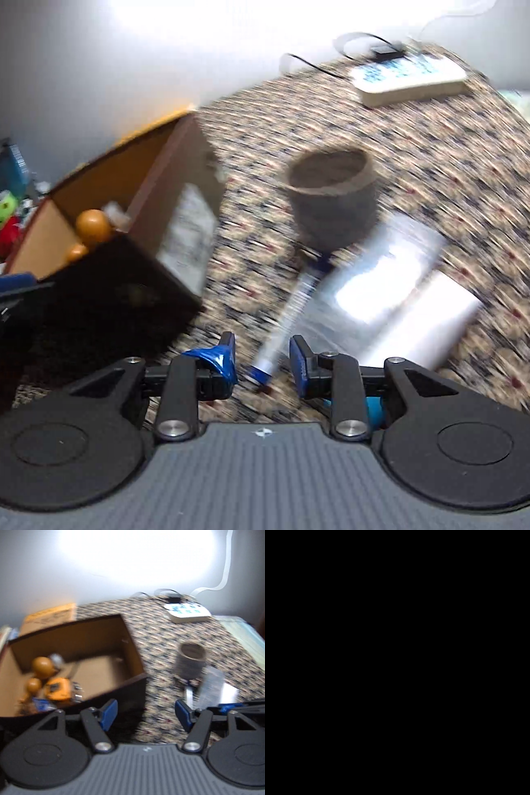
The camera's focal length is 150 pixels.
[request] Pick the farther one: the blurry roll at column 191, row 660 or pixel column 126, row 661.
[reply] Pixel column 126, row 661
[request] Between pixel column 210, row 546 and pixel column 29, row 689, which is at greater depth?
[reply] Pixel column 210, row 546
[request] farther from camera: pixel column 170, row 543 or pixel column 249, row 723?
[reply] Pixel column 170, row 543
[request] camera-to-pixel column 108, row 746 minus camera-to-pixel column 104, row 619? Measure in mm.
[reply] -293 mm
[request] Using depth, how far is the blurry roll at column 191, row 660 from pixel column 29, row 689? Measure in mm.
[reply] 377 mm
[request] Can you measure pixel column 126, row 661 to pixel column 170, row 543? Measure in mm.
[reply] 577 mm
